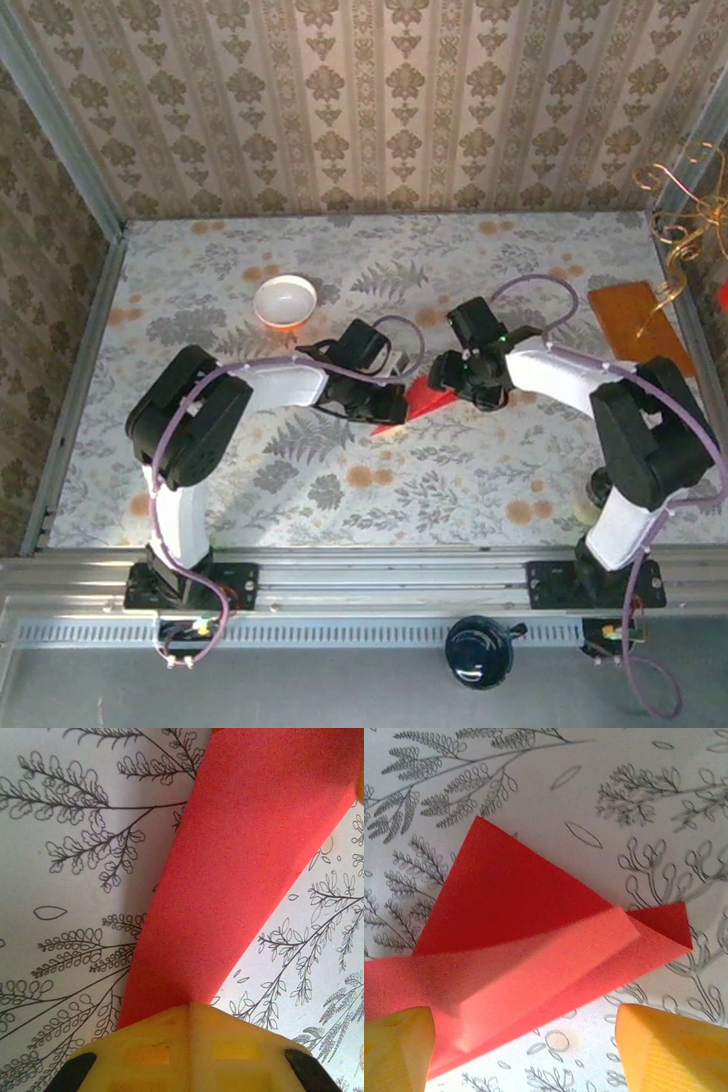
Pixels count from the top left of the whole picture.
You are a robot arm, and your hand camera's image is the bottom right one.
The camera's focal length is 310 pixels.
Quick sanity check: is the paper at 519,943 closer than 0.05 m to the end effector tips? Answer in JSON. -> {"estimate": true}
